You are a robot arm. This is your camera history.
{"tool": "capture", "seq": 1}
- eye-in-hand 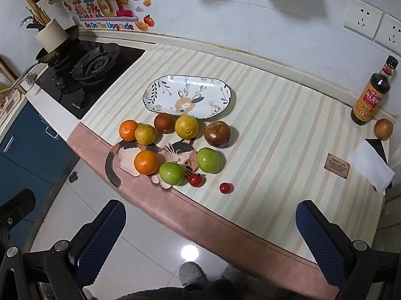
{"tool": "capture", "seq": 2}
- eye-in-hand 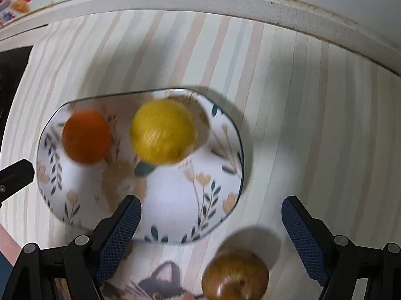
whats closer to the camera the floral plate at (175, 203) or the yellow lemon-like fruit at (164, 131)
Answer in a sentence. Between the floral plate at (175, 203) and the yellow lemon-like fruit at (164, 131), the one closer to the camera is the yellow lemon-like fruit.
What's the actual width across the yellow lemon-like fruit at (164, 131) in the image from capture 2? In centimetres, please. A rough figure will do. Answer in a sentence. The width of the yellow lemon-like fruit at (164, 131) in the image from capture 2 is 6 centimetres.
